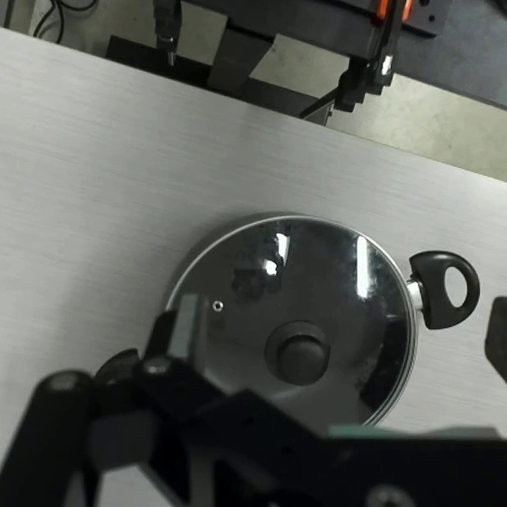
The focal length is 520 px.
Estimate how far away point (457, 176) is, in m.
0.598
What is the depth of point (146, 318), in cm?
58.7
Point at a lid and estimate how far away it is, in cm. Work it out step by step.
Location: (311, 324)
Edge pixels: (189, 267), (411, 363)
Span in the image = √((411 − 189)² + (363 − 267)²) = 242 px
Real span ≈ 23.3 cm
Depth = focal length × real span ÷ span in the image = 520 × 23.3 ÷ 242 = 50.1 cm
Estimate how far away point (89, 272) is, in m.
0.573
